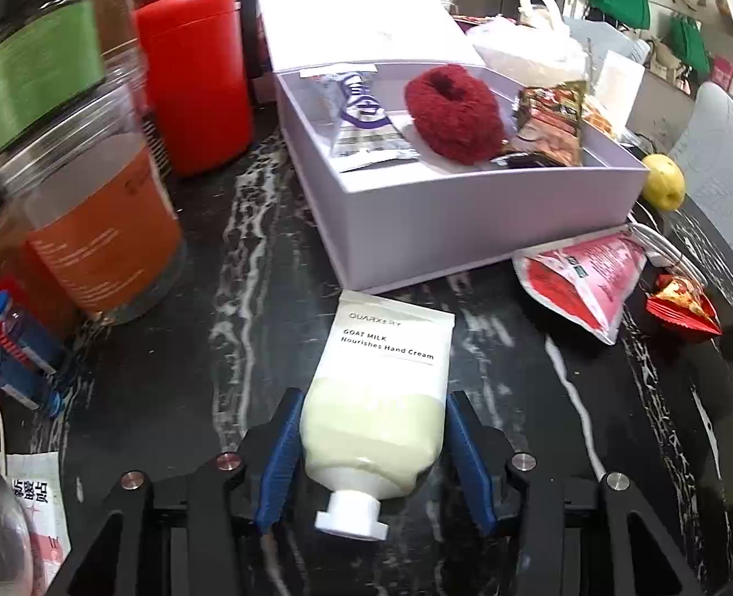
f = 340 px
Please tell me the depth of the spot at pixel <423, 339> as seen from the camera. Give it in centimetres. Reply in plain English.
13.3 centimetres or so.
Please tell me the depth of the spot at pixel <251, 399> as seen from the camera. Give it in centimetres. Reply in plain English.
12.7 centimetres or so.
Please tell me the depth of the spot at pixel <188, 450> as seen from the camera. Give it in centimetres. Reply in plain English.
11.1 centimetres or so.
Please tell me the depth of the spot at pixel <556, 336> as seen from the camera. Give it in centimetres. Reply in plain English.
14.6 centimetres or so.
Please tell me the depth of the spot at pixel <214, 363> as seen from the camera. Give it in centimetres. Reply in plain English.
13.7 centimetres or so.
